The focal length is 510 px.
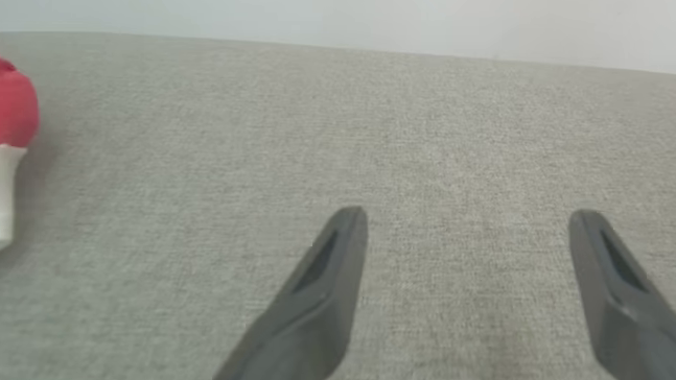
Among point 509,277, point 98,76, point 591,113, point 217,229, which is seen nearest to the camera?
point 509,277

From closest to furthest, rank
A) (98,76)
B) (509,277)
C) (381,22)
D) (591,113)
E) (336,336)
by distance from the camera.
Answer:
(336,336), (509,277), (591,113), (98,76), (381,22)

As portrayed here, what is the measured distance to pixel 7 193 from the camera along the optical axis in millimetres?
171

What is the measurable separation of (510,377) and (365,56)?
0.744ft

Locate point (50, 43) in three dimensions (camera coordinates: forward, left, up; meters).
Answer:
(0.341, 0.169, 0.087)

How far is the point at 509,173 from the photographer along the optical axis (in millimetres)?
199

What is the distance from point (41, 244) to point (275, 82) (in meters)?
0.135

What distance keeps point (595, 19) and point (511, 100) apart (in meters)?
0.291

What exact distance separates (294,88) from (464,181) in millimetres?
114

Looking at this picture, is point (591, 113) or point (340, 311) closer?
point (340, 311)

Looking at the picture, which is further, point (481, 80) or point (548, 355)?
point (481, 80)

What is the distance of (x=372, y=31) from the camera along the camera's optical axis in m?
0.505

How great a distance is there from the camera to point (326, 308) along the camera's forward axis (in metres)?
0.084

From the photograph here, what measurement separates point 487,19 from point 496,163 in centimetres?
32.9

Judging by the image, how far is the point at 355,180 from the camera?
7.82 inches

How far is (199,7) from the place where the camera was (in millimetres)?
514

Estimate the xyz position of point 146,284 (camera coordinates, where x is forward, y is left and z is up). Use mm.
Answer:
(163, 56, -28)

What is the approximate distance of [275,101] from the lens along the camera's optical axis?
256 mm

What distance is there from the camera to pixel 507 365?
130mm

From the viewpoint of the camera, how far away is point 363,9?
19.49 inches

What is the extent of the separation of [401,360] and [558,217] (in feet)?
0.275

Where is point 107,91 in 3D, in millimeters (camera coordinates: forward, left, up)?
(271, 109, 47)

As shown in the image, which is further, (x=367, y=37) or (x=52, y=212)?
(x=367, y=37)
